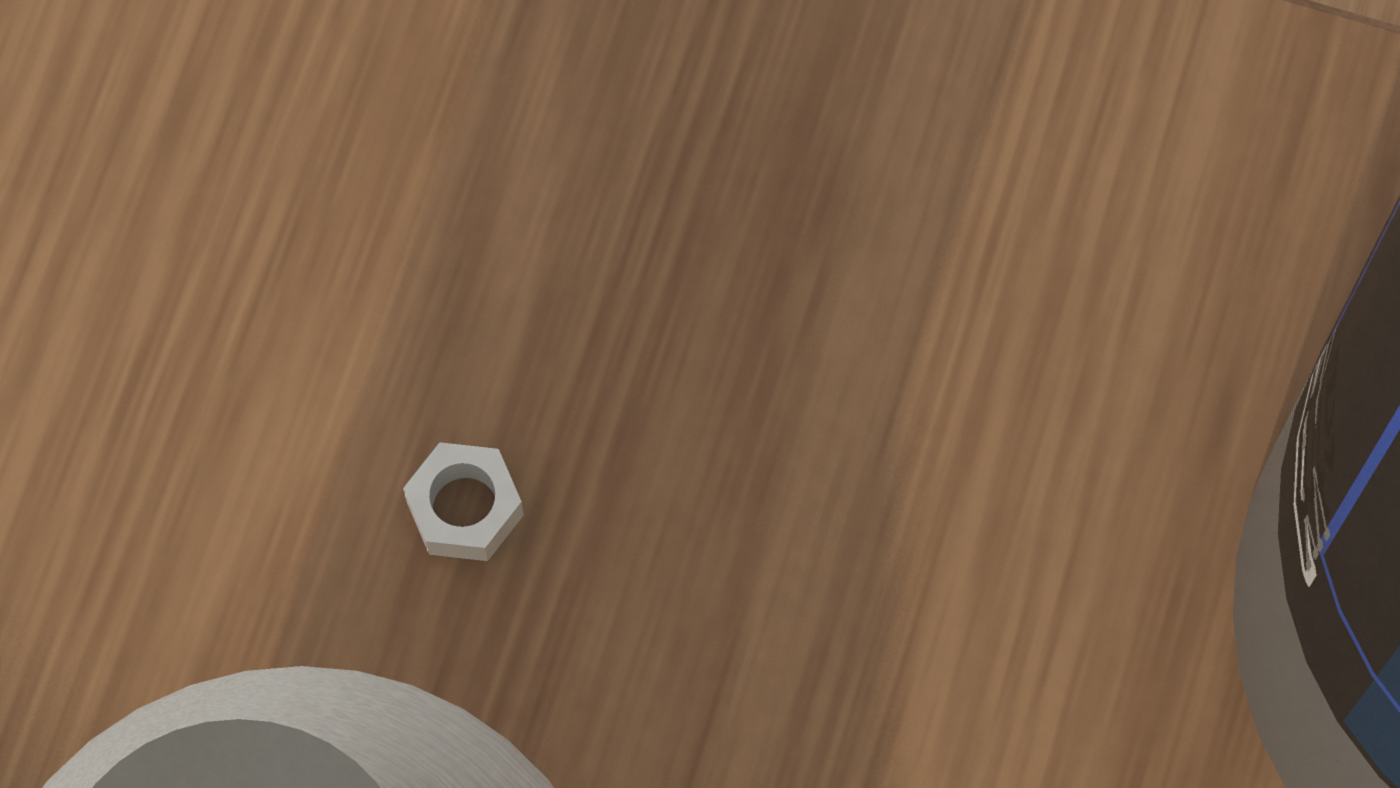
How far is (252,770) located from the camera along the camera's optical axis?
1.046ft

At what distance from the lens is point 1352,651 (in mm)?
424

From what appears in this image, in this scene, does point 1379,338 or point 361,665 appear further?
point 361,665

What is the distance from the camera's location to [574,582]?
1.604 feet

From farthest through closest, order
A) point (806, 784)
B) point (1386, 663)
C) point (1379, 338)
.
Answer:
point (806, 784) > point (1386, 663) > point (1379, 338)

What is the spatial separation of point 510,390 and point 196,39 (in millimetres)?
63

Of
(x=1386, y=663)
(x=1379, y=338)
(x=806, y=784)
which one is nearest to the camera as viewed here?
(x=1379, y=338)

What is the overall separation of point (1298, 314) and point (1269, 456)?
0.020 metres

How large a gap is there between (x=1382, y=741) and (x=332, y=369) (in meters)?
0.145

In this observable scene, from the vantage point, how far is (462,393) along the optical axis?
0.496m

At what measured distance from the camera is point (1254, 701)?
1.576ft

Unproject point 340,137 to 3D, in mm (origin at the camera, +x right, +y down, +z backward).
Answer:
(-47, -33, -506)

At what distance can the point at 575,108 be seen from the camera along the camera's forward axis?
0.507 metres

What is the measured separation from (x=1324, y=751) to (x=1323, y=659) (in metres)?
0.022

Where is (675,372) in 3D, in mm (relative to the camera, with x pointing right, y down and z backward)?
(-3, -3, -497)

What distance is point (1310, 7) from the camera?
51.2 cm

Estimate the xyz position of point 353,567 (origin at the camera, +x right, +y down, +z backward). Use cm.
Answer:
(-4.3, 2.2, -48.9)

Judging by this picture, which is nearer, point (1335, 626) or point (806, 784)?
point (1335, 626)

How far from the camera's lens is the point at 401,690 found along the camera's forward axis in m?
0.369

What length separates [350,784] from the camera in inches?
12.54

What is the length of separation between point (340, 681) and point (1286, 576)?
0.128m

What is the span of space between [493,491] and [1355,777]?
0.114 m
